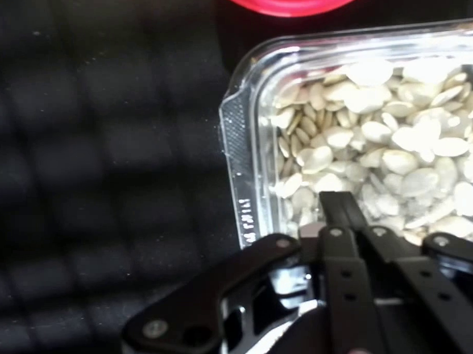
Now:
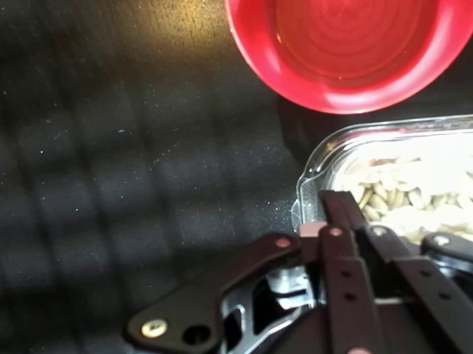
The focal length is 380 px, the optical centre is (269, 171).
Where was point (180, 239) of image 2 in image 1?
[112, 159]
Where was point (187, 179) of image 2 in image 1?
[116, 92]
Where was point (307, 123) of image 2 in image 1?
[248, 33]
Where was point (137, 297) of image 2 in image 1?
[66, 220]
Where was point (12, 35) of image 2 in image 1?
out of view
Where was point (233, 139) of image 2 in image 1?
[167, 48]
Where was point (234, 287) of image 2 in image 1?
on the gripper
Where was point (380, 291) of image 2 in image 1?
on the gripper
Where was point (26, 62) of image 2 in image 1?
out of view
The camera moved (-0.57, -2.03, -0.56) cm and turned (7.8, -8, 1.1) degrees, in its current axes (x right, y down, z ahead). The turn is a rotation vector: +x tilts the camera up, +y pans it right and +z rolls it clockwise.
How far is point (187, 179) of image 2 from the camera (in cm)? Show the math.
Same point in image 1: (116, 92)
Lens distortion: small
Without the rotation = (116, 92) rotated by (-7.8, 8, -1.1) degrees = (176, 149)
Shift in y = 149 - 179 = -30 px
Pixels from centre = 149 - 171 = -22 px
Depth = (focal length * move down - pixels from centre * move ahead) / shift = (380 * (-2.03) - (-22) * (-0.56)) / (-30) = (-771.4 - 12.32) / (-30) = -783.72 / (-30) = 26.1 cm
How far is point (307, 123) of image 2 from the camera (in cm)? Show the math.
Same point in image 1: (248, 33)
Lens distortion: small
Without the rotation = (248, 33) rotated by (-7.8, 8, -1.1) degrees = (299, 89)
Shift in y = 89 - 123 = -34 px
Pixels from centre = 89 - 171 = -82 px
Depth = (focal length * move down - pixels from centre * move ahead) / shift = (380 * (-2.03) - (-82) * (-0.56)) / (-34) = (-771.4 - 45.92) / (-34) = -817.32 / (-34) = 24.0 cm
